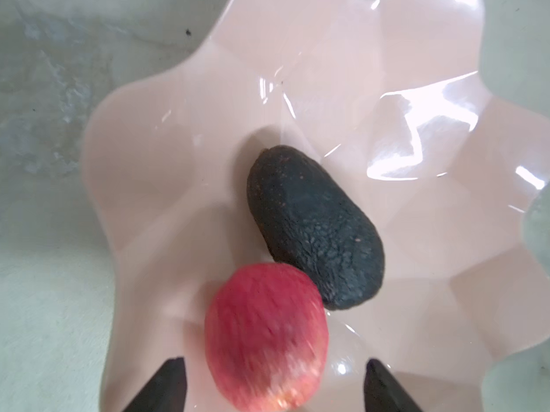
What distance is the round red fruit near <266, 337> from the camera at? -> 10.7 cm.
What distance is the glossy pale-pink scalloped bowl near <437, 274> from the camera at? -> 20.7 cm.
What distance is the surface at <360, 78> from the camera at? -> 17.0 cm.
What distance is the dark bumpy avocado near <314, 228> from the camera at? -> 13.6 cm.
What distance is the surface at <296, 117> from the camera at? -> 17.0 cm.
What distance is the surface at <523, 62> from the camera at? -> 25.9 cm.
